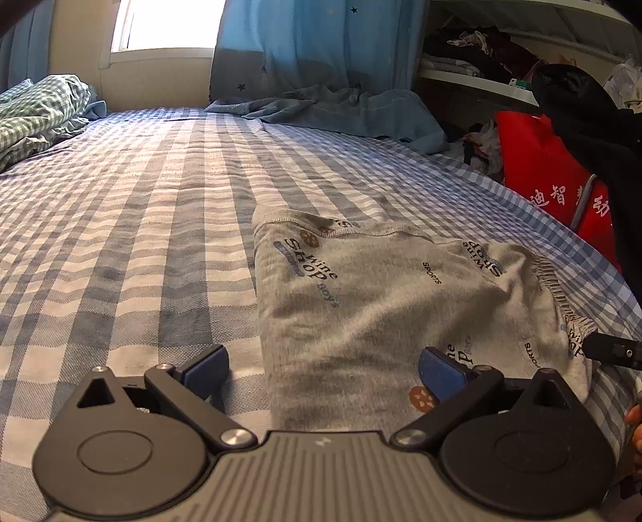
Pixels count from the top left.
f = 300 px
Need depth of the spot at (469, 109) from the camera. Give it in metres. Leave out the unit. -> 1.260
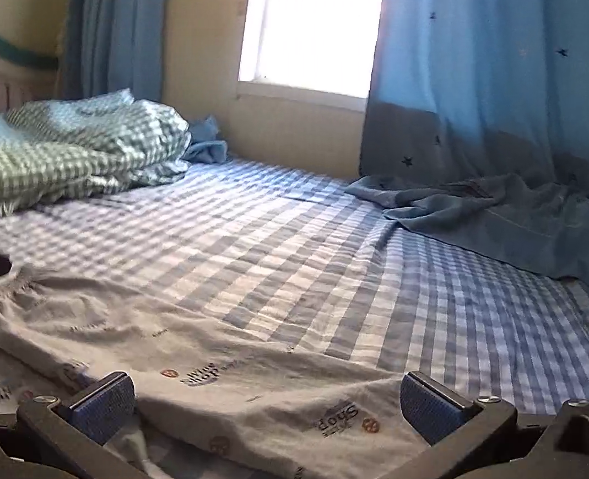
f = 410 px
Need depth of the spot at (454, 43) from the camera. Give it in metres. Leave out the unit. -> 1.121
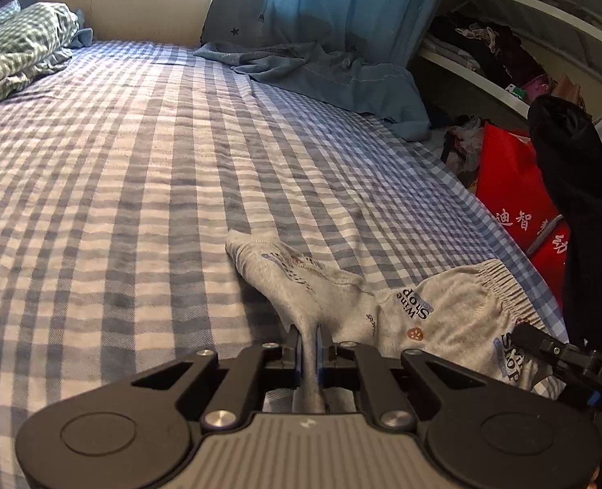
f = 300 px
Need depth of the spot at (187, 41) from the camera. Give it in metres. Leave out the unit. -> 0.943
